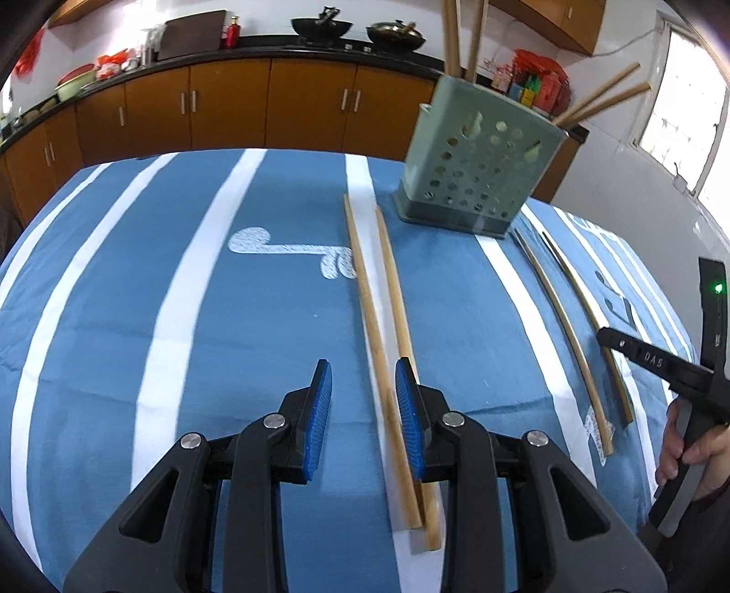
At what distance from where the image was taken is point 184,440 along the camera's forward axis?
0.205 feet

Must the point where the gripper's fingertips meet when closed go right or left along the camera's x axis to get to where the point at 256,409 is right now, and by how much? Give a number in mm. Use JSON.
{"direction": "left", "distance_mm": 53}

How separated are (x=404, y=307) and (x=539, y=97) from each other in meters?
2.015

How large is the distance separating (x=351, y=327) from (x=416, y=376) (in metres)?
0.048

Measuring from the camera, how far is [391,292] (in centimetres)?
19.1

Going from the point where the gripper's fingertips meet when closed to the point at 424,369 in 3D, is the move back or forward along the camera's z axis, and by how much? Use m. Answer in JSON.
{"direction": "forward", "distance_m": 0.028}

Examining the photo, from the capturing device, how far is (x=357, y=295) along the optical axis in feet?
0.608

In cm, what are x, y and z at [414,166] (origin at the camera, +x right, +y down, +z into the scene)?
(4.5, -11.5, 22.8)

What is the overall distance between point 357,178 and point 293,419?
27.4 cm

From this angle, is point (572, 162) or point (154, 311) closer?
point (154, 311)

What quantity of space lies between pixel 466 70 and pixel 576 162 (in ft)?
6.484

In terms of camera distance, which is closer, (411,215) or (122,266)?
(122,266)

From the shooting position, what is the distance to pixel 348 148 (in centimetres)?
123.4

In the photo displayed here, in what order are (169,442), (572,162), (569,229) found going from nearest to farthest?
(169,442) < (569,229) < (572,162)

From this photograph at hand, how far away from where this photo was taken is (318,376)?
0.358 feet

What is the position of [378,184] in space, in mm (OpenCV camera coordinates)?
(16, -123, 296)

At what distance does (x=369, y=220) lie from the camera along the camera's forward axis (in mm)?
246

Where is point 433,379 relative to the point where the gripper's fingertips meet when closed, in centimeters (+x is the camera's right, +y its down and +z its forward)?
(4.0, 1.3, 2.4)

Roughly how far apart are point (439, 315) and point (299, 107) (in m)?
1.239

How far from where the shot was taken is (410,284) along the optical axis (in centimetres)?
20.3

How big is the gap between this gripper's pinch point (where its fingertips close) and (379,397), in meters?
0.023

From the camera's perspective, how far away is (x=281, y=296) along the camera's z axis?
0.564 ft

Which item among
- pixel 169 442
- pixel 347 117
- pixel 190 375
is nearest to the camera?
pixel 169 442

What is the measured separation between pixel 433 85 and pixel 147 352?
142.3cm

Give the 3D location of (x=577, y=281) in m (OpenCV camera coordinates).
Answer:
(0.248, -0.018, 0.260)

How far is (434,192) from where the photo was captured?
23.5 cm

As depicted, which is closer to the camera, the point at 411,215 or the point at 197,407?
the point at 197,407
